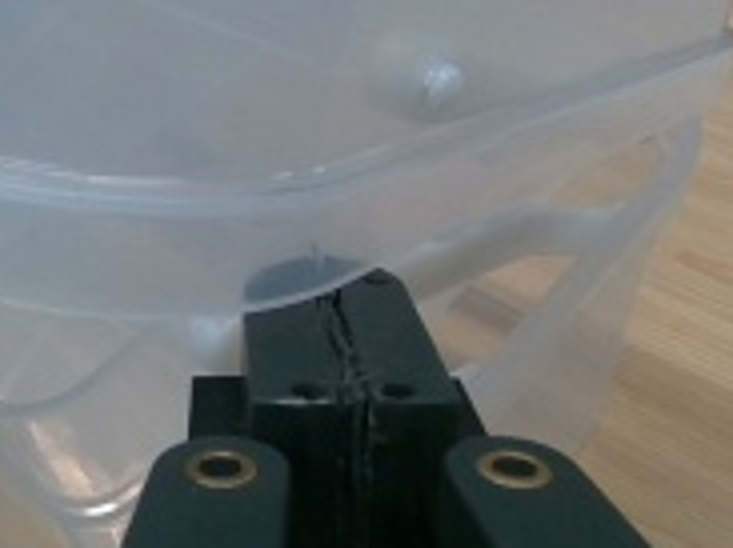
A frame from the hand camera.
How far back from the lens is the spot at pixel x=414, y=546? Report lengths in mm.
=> approximately 86 mm
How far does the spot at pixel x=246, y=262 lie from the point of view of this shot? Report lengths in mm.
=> approximately 111 mm
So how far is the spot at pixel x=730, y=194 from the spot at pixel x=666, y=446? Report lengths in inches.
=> approximately 4.6 in
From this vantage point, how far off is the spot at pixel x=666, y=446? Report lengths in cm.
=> approximately 26.4 cm
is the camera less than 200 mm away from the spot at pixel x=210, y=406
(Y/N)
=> Y
